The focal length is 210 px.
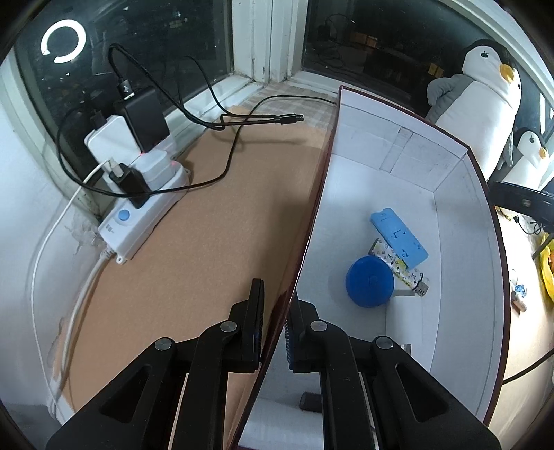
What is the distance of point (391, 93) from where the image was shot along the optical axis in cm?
34.1

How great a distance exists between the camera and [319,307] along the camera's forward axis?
17.9 centimetres

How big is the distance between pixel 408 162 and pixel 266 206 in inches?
7.93

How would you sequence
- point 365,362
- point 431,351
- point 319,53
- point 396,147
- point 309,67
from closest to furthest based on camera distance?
point 365,362
point 431,351
point 396,147
point 319,53
point 309,67

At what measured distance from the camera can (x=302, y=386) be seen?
0.145 metres

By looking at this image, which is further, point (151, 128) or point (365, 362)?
point (151, 128)

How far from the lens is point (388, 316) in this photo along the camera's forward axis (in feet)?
0.552

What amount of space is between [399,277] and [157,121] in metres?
0.299

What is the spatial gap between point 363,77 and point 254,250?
43.4 cm

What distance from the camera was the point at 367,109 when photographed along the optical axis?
0.198 meters

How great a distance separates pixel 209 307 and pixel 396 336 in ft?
0.559

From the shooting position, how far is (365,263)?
18.8 cm

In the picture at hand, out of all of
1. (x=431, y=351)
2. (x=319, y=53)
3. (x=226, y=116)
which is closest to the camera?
(x=431, y=351)

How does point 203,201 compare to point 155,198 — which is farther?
point 203,201

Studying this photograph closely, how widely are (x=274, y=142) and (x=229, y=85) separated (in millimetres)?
185

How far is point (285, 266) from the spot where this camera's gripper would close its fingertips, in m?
0.070

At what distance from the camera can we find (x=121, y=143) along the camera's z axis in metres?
0.160

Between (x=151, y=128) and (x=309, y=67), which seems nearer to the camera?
(x=151, y=128)

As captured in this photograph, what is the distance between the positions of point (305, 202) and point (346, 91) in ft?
0.451

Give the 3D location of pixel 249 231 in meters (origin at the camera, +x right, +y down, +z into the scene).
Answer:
(-0.023, 0.001, 0.215)

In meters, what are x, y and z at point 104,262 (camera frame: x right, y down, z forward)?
(-0.188, 0.036, 0.183)

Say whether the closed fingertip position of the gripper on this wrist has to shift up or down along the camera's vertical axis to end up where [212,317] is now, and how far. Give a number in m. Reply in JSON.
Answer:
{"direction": "down", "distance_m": 0.043}

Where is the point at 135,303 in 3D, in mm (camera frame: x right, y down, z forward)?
(-136, 73, 171)

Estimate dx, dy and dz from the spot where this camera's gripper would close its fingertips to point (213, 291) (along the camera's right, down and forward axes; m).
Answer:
(-0.054, 0.022, 0.054)

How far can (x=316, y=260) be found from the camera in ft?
0.657

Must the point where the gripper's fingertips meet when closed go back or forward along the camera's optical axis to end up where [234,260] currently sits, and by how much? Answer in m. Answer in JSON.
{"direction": "forward", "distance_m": 0.069}

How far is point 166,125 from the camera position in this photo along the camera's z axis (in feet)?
0.628
